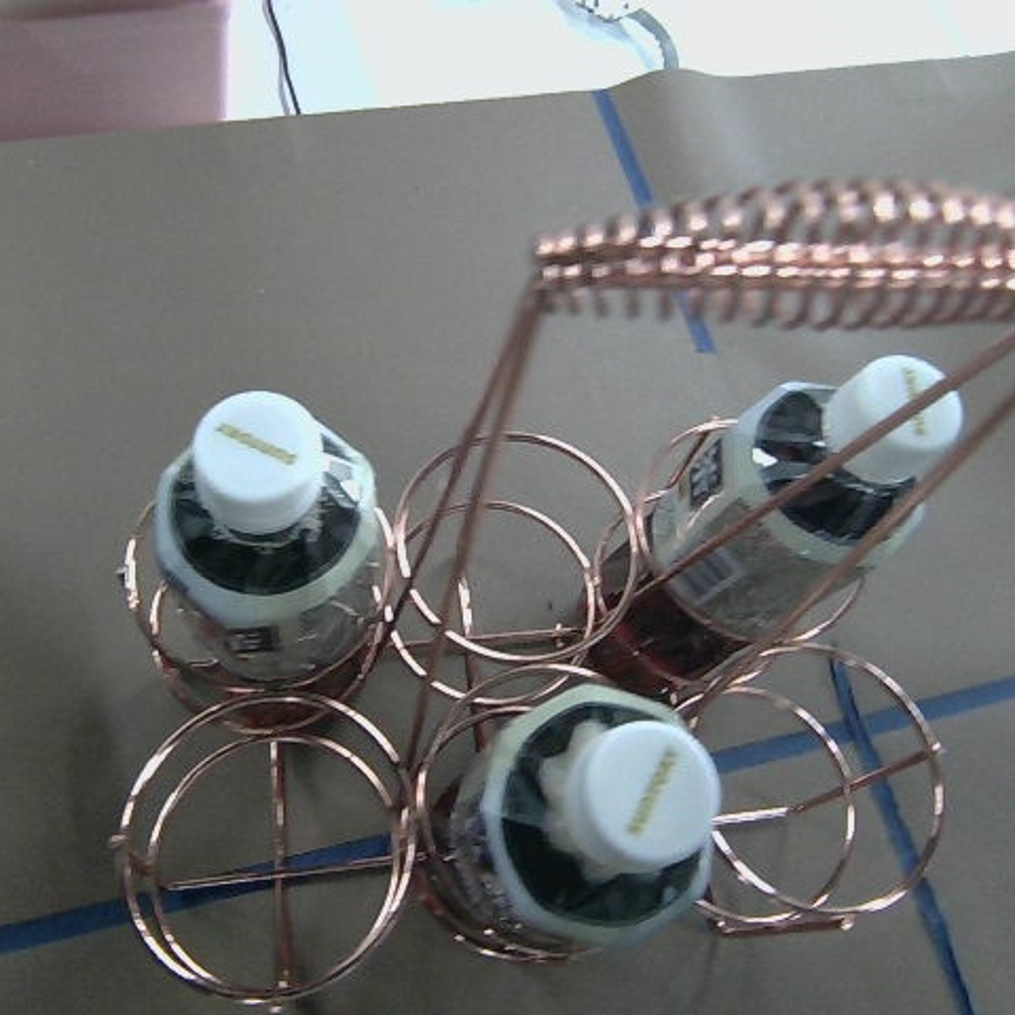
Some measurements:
will need to grip the white bottle cap located at (261, 443), how wide is it
I need it in m.
=> 0.029
